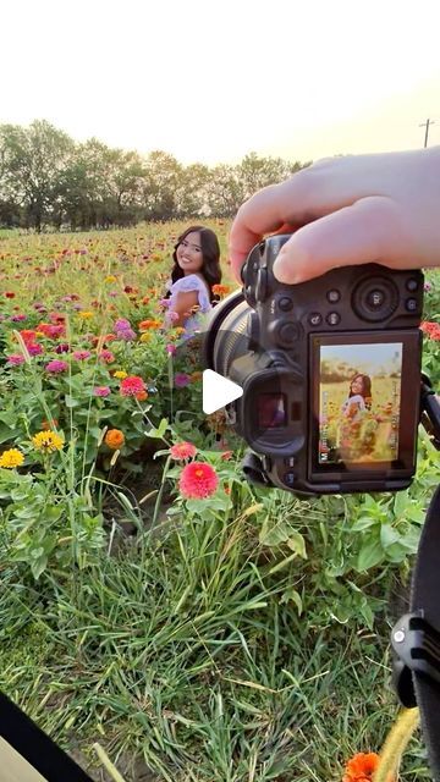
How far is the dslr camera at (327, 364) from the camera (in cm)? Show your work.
Edges: (288, 235), (288, 490)
Physical size: about 14.1 cm
Size in the image = 490 - 235 = 255 px
Focal length: about 690 px
Distance = focal length * physical size / size in the image = 690 * 14.1 / 255 = 38.2 cm
